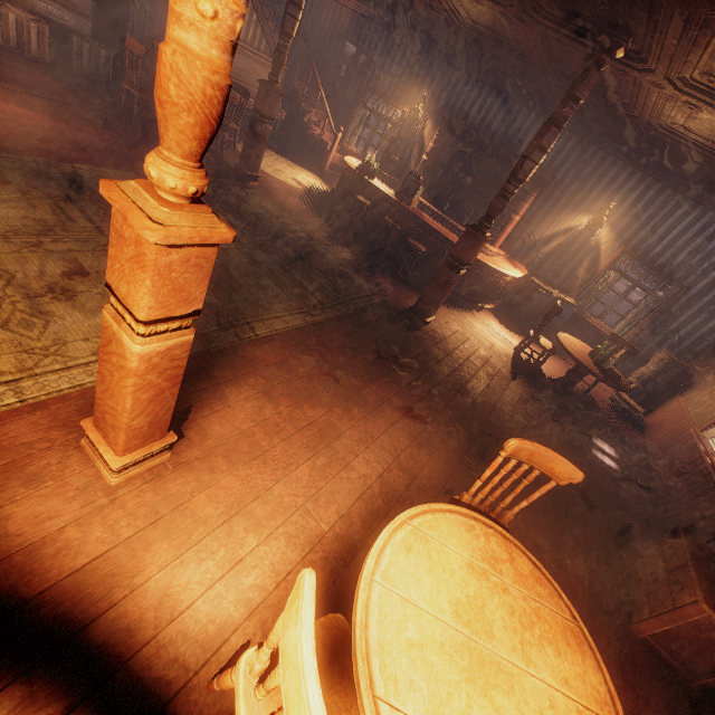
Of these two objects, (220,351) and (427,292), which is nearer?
(220,351)

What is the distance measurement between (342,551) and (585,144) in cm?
966

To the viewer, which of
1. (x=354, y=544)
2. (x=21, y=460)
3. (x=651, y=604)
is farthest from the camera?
(x=651, y=604)

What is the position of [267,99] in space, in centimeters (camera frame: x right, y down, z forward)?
(-155, -444, 616)

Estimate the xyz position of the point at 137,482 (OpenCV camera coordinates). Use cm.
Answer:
(-134, 76, 218)

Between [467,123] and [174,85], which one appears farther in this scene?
[467,123]

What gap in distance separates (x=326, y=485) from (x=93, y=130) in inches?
257

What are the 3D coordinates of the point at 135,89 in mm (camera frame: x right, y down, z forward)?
(-3867, -4666, 6234)

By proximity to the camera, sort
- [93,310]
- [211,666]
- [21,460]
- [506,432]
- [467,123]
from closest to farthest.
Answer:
[211,666] < [21,460] < [93,310] < [506,432] < [467,123]

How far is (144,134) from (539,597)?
8370mm

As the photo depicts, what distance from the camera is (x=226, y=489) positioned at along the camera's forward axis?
2395mm

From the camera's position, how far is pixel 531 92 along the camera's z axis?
7809mm

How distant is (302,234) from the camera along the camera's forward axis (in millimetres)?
6266

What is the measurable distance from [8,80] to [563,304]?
35.2 feet

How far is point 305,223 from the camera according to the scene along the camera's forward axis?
6848 millimetres

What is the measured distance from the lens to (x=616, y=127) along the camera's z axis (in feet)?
21.8

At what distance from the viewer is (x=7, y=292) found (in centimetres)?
269

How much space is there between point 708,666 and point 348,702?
3464mm

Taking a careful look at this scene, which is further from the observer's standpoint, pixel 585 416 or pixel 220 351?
pixel 585 416

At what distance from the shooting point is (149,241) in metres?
1.29

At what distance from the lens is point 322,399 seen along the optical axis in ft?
11.4

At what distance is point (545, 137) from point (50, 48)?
873cm

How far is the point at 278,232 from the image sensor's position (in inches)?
229
